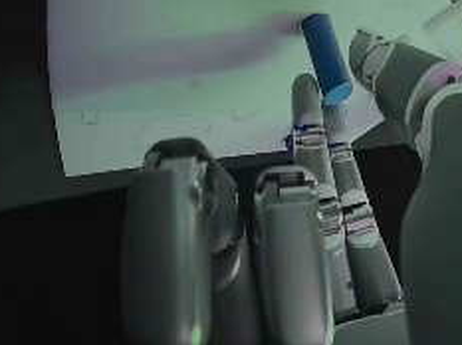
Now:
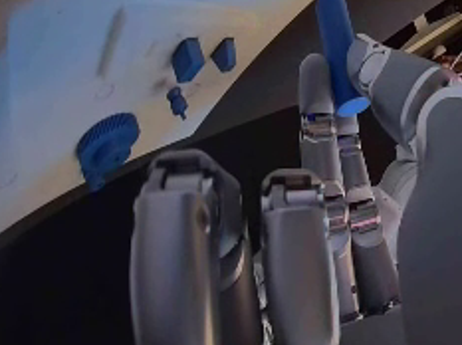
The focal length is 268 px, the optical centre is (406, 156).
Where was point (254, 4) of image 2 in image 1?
[453, 57]
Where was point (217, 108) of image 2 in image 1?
[372, 129]
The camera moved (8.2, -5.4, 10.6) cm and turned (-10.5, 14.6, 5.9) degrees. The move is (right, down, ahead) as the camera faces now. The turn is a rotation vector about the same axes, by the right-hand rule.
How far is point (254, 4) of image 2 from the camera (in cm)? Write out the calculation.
Same point in image 1: (453, 57)
Lens distortion: too large to triangulate
Depth by eye ~ 17.0 cm
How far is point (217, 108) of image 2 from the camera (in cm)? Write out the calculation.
Same point in image 1: (372, 129)
Lens distortion: too large to triangulate
Depth by eye ~ 31.6 cm
